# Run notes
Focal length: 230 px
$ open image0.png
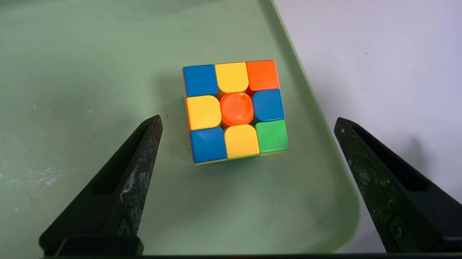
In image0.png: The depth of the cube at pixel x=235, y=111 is 132 millimeters.
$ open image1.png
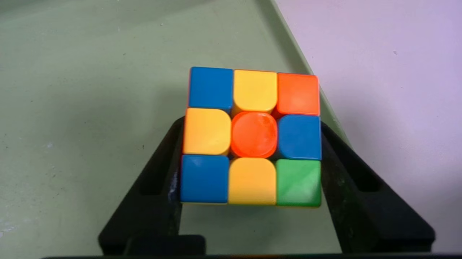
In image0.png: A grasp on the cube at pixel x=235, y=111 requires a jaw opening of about 56 millimeters.
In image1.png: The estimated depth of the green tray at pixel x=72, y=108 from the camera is 144 millimeters.
